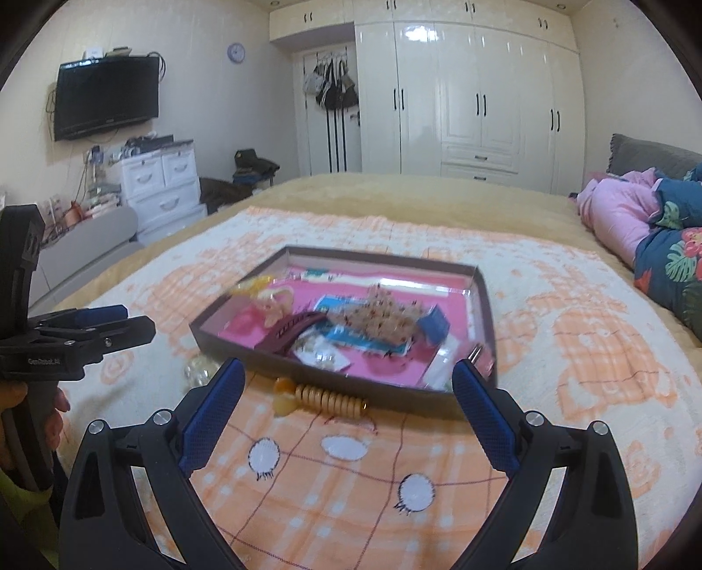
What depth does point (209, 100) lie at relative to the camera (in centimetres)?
165.2

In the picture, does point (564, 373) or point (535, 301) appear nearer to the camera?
point (564, 373)

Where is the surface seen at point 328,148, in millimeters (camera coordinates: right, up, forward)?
(-248, 1769, 3074)

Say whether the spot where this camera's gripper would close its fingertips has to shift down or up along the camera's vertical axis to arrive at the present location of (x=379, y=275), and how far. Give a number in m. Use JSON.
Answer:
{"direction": "up", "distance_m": 0.057}

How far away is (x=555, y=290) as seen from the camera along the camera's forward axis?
1.110ft

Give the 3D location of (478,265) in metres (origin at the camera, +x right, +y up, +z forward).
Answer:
(0.220, 0.040, 0.417)

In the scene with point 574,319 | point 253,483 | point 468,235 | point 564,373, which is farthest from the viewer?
point 468,235

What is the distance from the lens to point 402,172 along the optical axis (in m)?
2.48

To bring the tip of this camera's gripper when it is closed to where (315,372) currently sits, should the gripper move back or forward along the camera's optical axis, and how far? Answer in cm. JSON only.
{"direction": "forward", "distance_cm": 7.9}

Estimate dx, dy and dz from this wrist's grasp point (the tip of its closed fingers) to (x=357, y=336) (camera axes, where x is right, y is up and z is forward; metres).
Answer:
(0.009, -0.016, 0.161)

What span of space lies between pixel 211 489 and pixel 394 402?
161 mm

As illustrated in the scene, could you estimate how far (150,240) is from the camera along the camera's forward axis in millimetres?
1193

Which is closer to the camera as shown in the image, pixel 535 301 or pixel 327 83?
pixel 535 301

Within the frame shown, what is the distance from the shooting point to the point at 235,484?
14.4 centimetres

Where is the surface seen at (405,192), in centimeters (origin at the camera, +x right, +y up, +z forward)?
(23.1, 39.1, 102.9)

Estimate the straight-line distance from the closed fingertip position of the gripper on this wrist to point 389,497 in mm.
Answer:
109

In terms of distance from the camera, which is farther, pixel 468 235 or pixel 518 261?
pixel 468 235

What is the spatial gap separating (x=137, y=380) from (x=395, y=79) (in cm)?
286.6

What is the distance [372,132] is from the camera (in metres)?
2.36

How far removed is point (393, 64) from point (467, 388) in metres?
2.90

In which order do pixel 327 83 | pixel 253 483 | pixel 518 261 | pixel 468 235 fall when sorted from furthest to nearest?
1. pixel 327 83
2. pixel 468 235
3. pixel 518 261
4. pixel 253 483

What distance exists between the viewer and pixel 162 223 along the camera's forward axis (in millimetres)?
1261

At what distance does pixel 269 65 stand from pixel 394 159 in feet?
6.09

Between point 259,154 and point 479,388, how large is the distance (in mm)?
2990

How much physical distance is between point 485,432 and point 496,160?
2.77 m

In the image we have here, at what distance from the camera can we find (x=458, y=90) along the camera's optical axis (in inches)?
73.97

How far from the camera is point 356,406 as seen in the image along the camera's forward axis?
0.20 m
